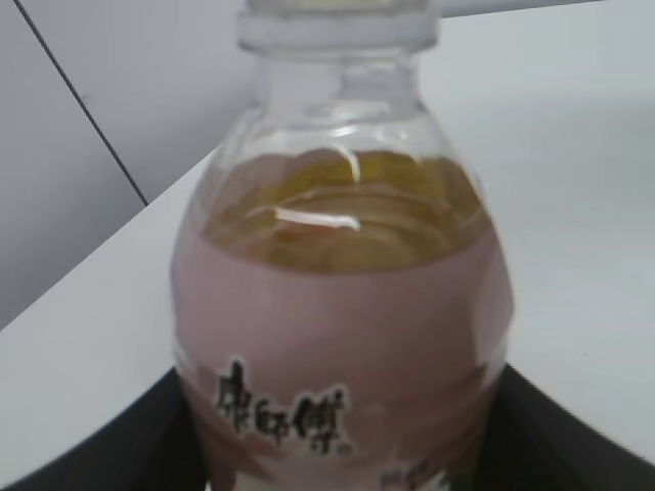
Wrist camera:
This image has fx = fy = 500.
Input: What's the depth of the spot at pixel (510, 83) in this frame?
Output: Estimated at 17.5in.
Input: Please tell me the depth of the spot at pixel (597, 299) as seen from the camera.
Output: 9.8in.
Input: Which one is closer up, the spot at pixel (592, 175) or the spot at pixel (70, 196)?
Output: Going with the spot at pixel (592, 175).
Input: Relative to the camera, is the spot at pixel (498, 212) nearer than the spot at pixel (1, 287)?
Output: Yes
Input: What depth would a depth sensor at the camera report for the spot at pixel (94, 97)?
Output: About 20.4in.
